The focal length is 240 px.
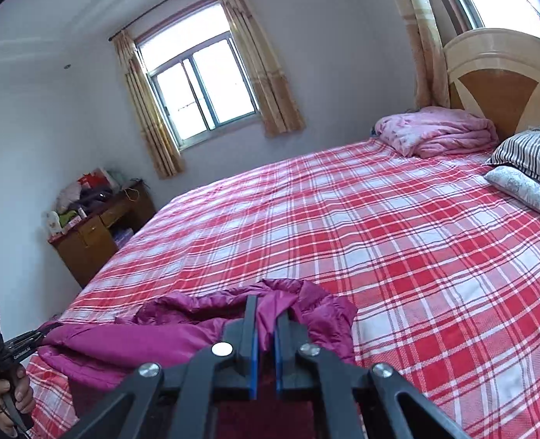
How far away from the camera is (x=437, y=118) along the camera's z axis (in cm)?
80.3

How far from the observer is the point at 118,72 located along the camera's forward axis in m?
1.96

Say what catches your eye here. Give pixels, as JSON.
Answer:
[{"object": "patterned pillow", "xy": [532, 196]}, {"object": "jacket", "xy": [176, 334]}]

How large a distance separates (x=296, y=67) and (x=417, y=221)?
1995 millimetres

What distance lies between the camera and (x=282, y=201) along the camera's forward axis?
82.1cm

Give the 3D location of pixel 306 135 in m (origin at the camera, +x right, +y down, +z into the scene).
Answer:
(0.349, -0.795, 2.141)

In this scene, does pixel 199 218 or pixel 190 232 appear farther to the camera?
pixel 199 218

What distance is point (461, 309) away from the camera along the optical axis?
0.23 meters

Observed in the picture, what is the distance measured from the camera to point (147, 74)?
6.538 ft

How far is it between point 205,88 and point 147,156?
3.315 feet

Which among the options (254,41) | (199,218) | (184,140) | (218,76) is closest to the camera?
(199,218)

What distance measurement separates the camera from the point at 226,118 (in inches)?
89.05

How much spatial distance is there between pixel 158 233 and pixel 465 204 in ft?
3.75

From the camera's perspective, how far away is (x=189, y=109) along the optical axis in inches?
88.55

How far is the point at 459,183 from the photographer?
0.52 m

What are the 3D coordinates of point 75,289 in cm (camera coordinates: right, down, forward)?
(-199.1, 66.0, 175.0)

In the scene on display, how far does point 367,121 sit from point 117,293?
89.68 inches

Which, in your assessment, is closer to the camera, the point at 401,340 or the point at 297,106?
the point at 401,340
